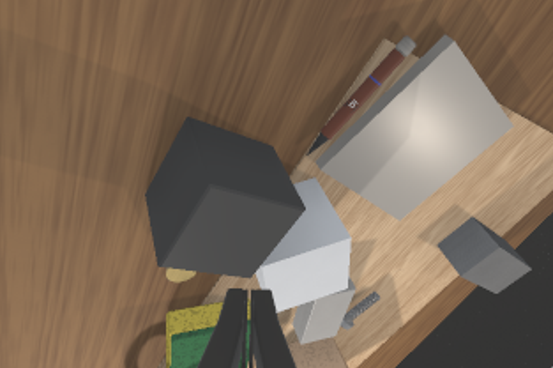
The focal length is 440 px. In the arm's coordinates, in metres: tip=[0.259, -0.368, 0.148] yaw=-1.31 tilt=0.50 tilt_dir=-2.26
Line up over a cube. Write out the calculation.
Cube: at (219, 202)
Going straight down, the gripper lands at: (216, 207)
Error right in the picture ~ 0.002 m
Error up in the picture ~ 0.003 m
Picture right, in the arm's axes = (cos(yaw), sin(yaw)) = (cos(-1.31), sin(-1.31)) = (0.258, -0.966)
Picture up, in the arm's axes = (-sin(yaw), cos(yaw)) = (0.966, 0.258)
Move = error right * picture right + error up * picture up = 0.002 * (0.258, -0.966) + 0.003 * (0.966, 0.258) = (0.003, -0.001) m
New position = tip + move = (0.259, -0.368) + (0.003, -0.001) = (0.262, -0.369) m
Distance to move = sqrt(0.003**2 + (-0.001)**2) = 0.003 m
Lined up before moving (within 0.02 m)? 0.003 < 0.02, so yes
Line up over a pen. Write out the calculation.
Pen: at (364, 91)
Going straight down, the gripper lands at: (216, 207)
Error right in the picture ~ 0.102 m
Error up in the picture ~ 0.021 m
Picture right, in the arm's axes = (cos(yaw), sin(yaw)) = (cos(-1.31), sin(-1.31)) = (0.258, -0.966)
Picture up, in the arm's axes = (-sin(yaw), cos(yaw)) = (0.966, 0.258)
Move = error right * picture right + error up * picture up = 0.102 * (0.258, -0.966) + 0.021 * (0.966, 0.258) = (0.047, -0.093) m
New position = tip + move = (0.259, -0.368) + (0.047, -0.093) = (0.306, -0.461) m
Distance to move = sqrt(0.047**2 + (-0.093)**2) = 0.104 m
Lined up before moving (within 0.02 m)? 0.104 >= 0.02, so no
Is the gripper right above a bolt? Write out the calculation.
Bolt: at (359, 308)
Going straight down, the gripper lands at: (216, 207)
Error right in the picture ~ 0.151 m
Error up in the picture ~ -0.230 m
Picture right, in the arm's axes = (cos(yaw), sin(yaw)) = (cos(-1.31), sin(-1.31)) = (0.258, -0.966)
Picture up, in the arm's axes = (-sin(yaw), cos(yaw)) = (0.966, 0.258)
Move = error right * picture right + error up * picture up = 0.151 * (0.258, -0.966) + (-0.230) * (0.966, 0.258) = (-0.183, -0.205) m
New position = tip + move = (0.259, -0.368) + (-0.183, -0.205) = (0.076, -0.573) m
Distance to move = sqrt((-0.183)**2 + (-0.205)**2) = 0.275 m
Lined up (within 0.02 m)? 0.275 >= 0.02, so no
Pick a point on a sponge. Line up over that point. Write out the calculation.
Sponge: at (191, 344)
Going straight down, the gripper lands at: (216, 207)
Error right in the picture ~ -0.019 m
Error up in the picture ~ -0.180 m
Picture right, in the arm's axes = (cos(yaw), sin(yaw)) = (cos(-1.31), sin(-1.31)) = (0.258, -0.966)
Picture up, in the arm's axes = (-sin(yaw), cos(yaw)) = (0.966, 0.258)
Move = error right * picture right + error up * picture up = -0.019 * (0.258, -0.966) + (-0.180) * (0.966, 0.258) = (-0.179, -0.028) m
New position = tip + move = (0.259, -0.368) + (-0.179, -0.028) = (0.080, -0.396) m
Distance to move = sqrt((-0.179)**2 + (-0.028)**2) = 0.181 m
Lined up before moving (within 0.02 m)? 0.181 >= 0.02, so no
